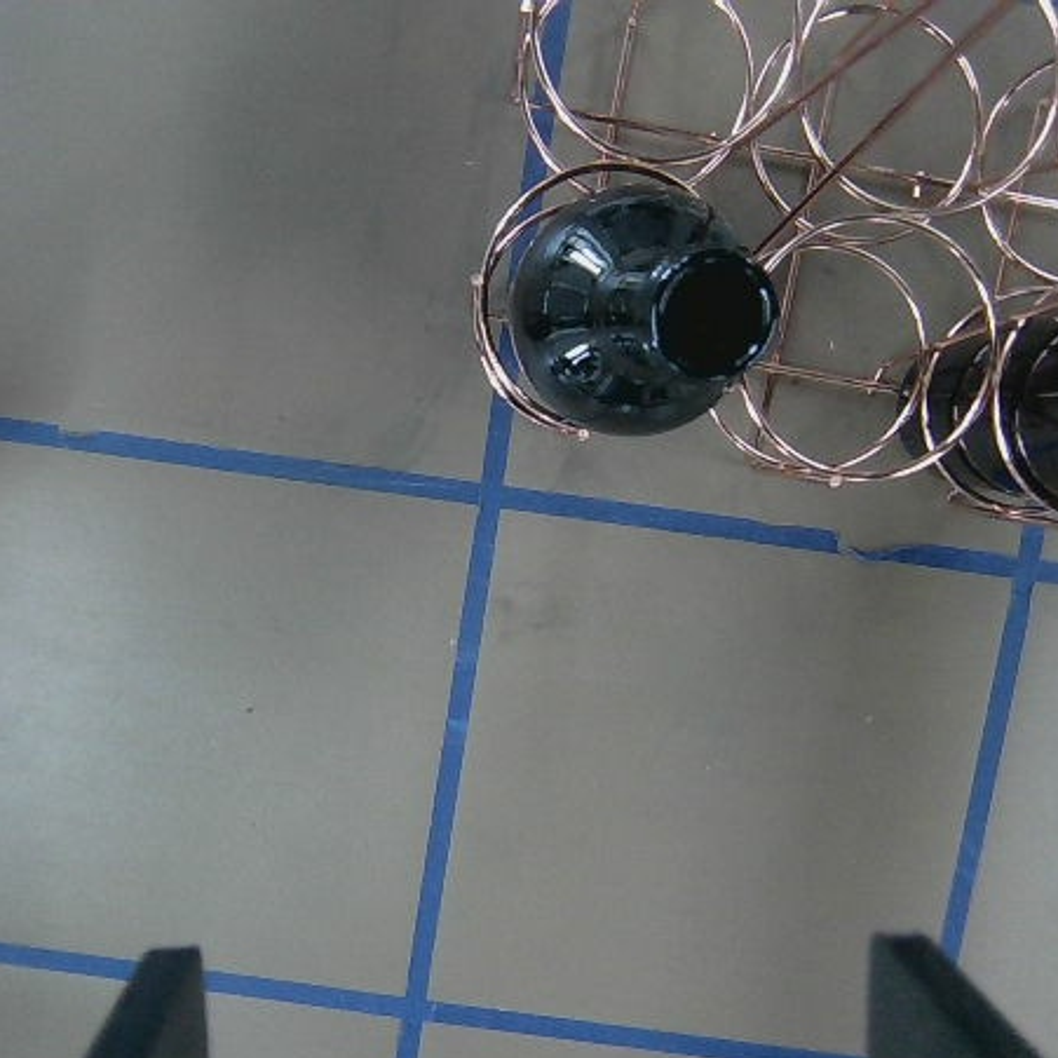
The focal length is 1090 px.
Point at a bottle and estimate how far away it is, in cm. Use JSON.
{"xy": [643, 306], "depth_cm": 22.6}
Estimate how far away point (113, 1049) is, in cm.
11.7
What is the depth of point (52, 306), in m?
0.47
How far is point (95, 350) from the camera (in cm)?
47.2
